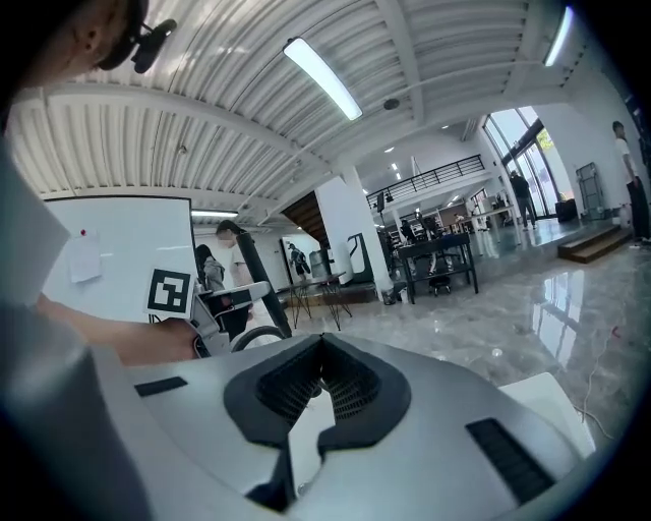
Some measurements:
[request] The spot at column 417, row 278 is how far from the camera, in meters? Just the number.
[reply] 2.15
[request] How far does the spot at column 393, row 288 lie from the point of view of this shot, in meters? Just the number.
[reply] 2.40
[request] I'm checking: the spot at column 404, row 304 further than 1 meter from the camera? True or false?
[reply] true
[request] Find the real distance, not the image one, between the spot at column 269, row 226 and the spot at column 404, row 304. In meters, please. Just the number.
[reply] 4.36
